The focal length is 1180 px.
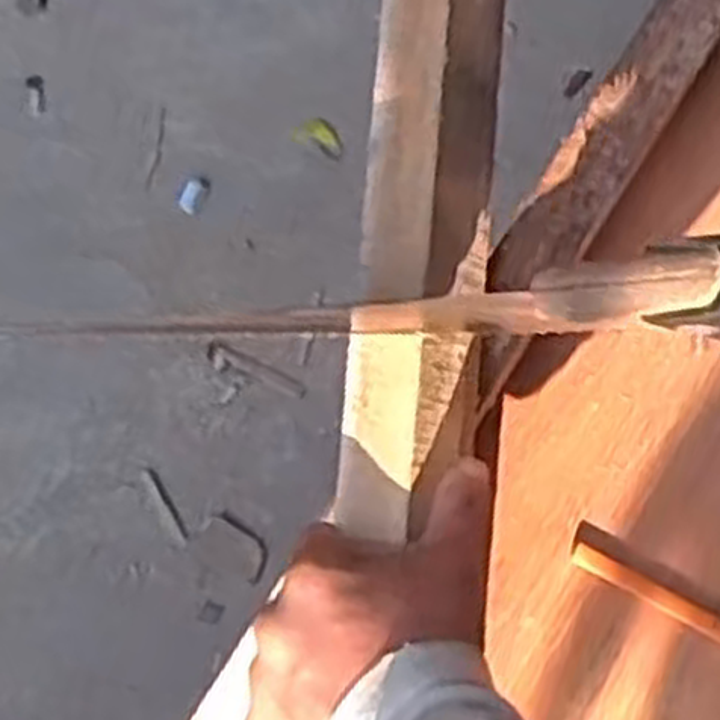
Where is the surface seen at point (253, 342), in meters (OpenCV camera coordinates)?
(-0.102, -0.017, 1.158)

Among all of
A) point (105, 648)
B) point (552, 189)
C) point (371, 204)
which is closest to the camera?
point (371, 204)

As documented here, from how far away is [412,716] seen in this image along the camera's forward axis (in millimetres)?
421

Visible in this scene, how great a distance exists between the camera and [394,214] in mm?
515

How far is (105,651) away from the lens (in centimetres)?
108.8

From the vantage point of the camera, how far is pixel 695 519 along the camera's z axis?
600mm

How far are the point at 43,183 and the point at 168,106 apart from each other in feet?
0.482

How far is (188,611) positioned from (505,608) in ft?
1.830

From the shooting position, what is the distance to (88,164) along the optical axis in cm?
121.0

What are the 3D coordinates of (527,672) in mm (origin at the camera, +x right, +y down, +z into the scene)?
(84, 156, 587)

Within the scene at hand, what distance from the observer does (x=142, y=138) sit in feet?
3.977

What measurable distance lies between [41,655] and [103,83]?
1.849 feet

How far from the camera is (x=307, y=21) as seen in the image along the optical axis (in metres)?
1.242

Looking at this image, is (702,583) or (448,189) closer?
(448,189)

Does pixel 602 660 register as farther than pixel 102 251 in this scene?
No

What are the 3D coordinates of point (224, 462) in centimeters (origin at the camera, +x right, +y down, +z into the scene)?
(-12.6, 9.6, 113.0)

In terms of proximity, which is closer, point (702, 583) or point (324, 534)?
point (324, 534)

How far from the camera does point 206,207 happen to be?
3.944ft

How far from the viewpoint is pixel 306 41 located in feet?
4.060

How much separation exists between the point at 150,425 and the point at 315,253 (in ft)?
0.770

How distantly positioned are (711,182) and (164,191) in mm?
690

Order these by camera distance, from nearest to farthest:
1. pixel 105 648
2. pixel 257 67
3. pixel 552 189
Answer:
pixel 552 189
pixel 105 648
pixel 257 67

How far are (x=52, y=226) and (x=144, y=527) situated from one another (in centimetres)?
31.7
